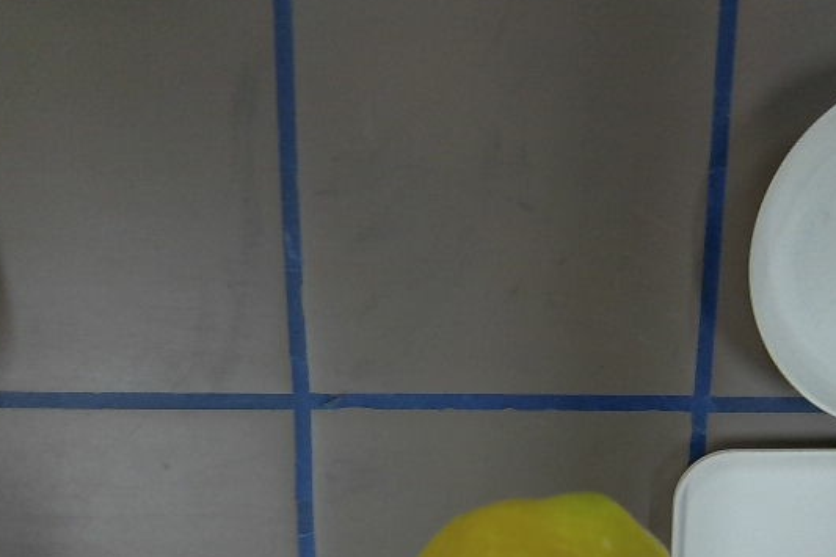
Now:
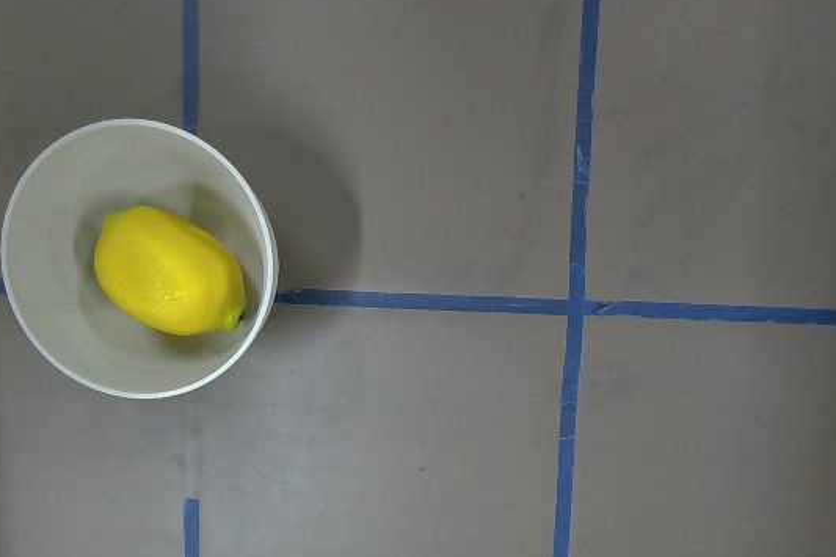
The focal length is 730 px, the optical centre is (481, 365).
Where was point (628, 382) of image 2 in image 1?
[364, 475]
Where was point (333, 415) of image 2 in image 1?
[51, 522]
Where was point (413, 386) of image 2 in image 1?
[134, 490]
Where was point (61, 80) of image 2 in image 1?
out of view
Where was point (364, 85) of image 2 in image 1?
[39, 169]
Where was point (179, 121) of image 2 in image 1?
out of view
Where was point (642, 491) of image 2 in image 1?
out of view
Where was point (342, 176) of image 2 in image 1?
[27, 270]
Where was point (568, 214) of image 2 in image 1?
[283, 304]
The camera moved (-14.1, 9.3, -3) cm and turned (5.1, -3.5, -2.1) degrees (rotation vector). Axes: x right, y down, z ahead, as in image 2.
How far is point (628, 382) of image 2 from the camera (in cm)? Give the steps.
Match in image 1: (364, 475)
Lens distortion: small
Without the rotation = (364, 475) rotated by (-5.1, 3.5, 2.1) degrees = (403, 538)
Shift in x = 403 - 628 = -225 px
Pixels from centre = 403 - 481 = -78 px
Depth = (focal length · move right - pixels from centre · move ahead) / shift = (730 · (-14.1) - (-78) · (-3)) / (-225) = (-10293 - 234) / (-225) = -10527 / (-225) = 46.8 cm
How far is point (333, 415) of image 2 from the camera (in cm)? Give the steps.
Match in image 1: (51, 522)
Lens distortion: small
Without the rotation = (51, 522) rotated by (-5.1, 3.5, 2.1) degrees = (94, 570)
Shift in x = 94 - 333 = -239 px
Pixels from centre = 94 - 481 = -387 px
Depth = (focal length · move right - pixels from centre · move ahead) / shift = (730 · (-14.1) - (-387) · (-3)) / (-239) = (-10293 - 1161) / (-239) = -11454 / (-239) = 47.9 cm
